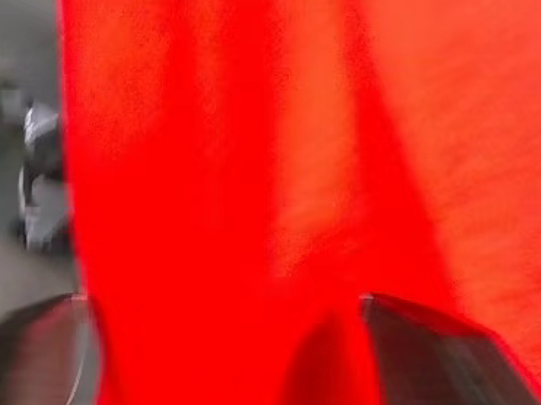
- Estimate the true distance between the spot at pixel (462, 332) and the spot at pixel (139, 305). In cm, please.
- ~5.4 centimeters
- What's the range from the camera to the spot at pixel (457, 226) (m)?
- ~0.110 meters
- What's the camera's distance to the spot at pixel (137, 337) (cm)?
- ~9.9 centimeters
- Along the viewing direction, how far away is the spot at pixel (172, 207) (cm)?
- ~10.9 centimeters
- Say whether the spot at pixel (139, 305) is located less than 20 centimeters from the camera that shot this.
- yes
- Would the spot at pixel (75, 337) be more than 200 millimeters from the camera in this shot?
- no
